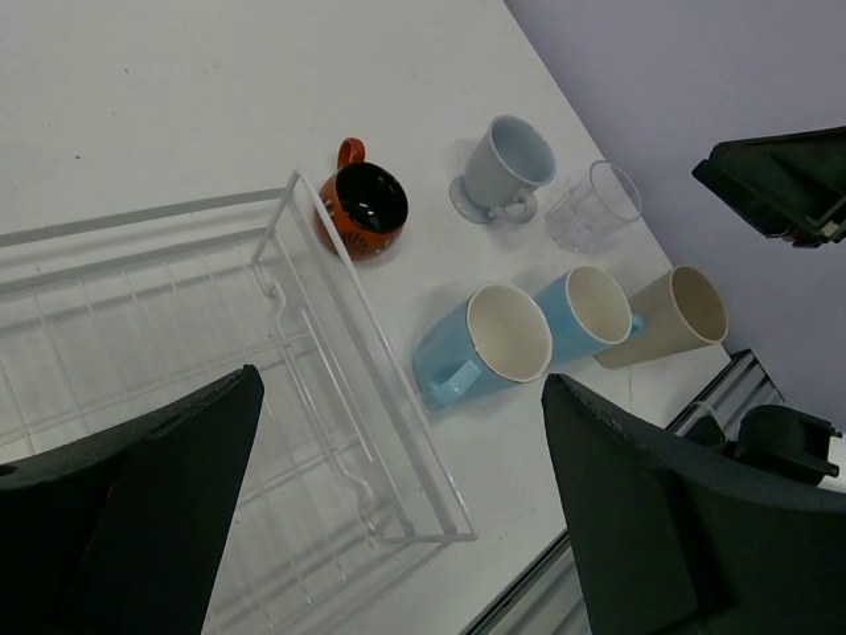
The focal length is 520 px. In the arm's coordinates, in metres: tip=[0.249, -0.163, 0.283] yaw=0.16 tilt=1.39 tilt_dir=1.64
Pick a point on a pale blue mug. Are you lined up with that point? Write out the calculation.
Pale blue mug: pixel (473, 349)
Where the gripper would land if it went straight down: (229, 504)
Offset right in the image ≈ 0.133 m
Offset up in the image ≈ 0.105 m
Image right, in the arm's axes = (cos(yaw), sin(yaw)) = (cos(0.16), sin(0.16)) = (0.987, 0.159)
Image up, in the arm's axes = (-sin(yaw), cos(yaw)) = (-0.159, 0.987)
Move = offset right × image right + offset up × image up = 0.133 × (0.987, 0.159) + 0.105 × (-0.159, 0.987) = (0.115, 0.125) m
New position = tip + move = (0.249, -0.163) + (0.115, 0.125) = (0.364, -0.038) m
Distance to move = √(0.115² + 0.125²) = 0.170 m
Lined up (within 0.02 m)? 0.170 ≥ 0.02, so no
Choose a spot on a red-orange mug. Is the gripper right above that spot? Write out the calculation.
Red-orange mug: pixel (365, 201)
Where the gripper would land if it went straight down: (229, 504)
Offset right in the image ≈ 0.070 m
Offset up in the image ≈ 0.279 m
Image right, in the arm's axes = (cos(yaw), sin(yaw)) = (cos(0.16), sin(0.16)) = (0.987, 0.159)
Image up, in the arm's axes = (-sin(yaw), cos(yaw)) = (-0.159, 0.987)
Move = offset right × image right + offset up × image up = 0.070 × (0.987, 0.159) + 0.279 × (-0.159, 0.987) = (0.025, 0.287) m
New position = tip + move = (0.249, -0.163) + (0.025, 0.287) = (0.274, 0.124) m
Distance to move = √(0.025² + 0.287²) = 0.288 m
Lined up (within 0.02 m)? 0.288 ≥ 0.02, so no
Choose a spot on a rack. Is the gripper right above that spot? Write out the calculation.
Rack: pixel (130, 310)
Where the gripper would land if it went straight down: (229, 504)
Offset right in the image ≈ -0.096 m
Offset up in the image ≈ 0.127 m
Image right, in the arm's axes = (cos(yaw), sin(yaw)) = (cos(0.16), sin(0.16)) = (0.987, 0.159)
Image up, in the arm's axes = (-sin(yaw), cos(yaw)) = (-0.159, 0.987)
Move = offset right × image right + offset up × image up = -0.096 × (0.987, 0.159) + 0.127 × (-0.159, 0.987) = (-0.115, 0.110) m
New position = tip + move = (0.249, -0.163) + (-0.115, 0.110) = (0.134, -0.053) m
Distance to move = √((-0.115)² + 0.110²) = 0.159 m
Lined up (within 0.02 m)? 0.159 ≥ 0.02, so no
